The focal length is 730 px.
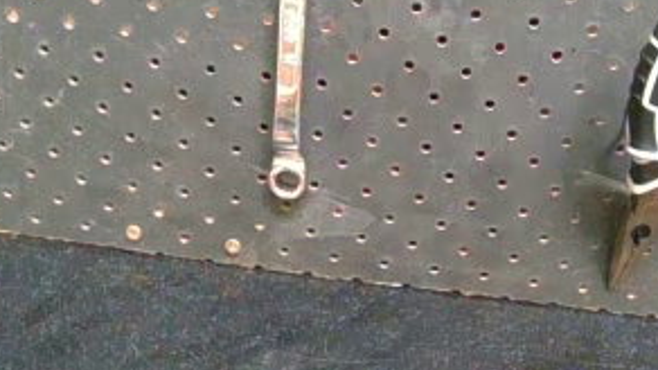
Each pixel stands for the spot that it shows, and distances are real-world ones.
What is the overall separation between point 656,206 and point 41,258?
0.306 metres

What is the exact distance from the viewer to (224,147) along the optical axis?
0.362 m

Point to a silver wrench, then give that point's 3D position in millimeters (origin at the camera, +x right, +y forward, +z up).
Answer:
[291,12], at (-15, 324, 75)

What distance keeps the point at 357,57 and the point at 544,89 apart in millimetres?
86

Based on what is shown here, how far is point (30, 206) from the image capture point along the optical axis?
39.1 centimetres

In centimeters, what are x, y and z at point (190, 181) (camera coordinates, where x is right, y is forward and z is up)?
(-6.8, 37.2, 0.1)

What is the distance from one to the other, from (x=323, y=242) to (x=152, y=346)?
0.323ft

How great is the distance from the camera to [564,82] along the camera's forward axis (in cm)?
32.5

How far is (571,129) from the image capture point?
33.4cm

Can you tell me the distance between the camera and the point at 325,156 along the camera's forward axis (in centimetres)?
35.6

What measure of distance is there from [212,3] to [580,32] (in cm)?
16.3

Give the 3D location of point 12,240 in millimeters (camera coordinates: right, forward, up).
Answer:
(-167, 399, -30)

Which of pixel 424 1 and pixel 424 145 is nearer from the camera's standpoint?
pixel 424 1

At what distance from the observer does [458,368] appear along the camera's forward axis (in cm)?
32.8

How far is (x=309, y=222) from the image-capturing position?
1.222 ft

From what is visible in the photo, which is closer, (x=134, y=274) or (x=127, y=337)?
(x=127, y=337)

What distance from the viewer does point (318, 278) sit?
38.3 cm

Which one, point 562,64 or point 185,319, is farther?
point 185,319
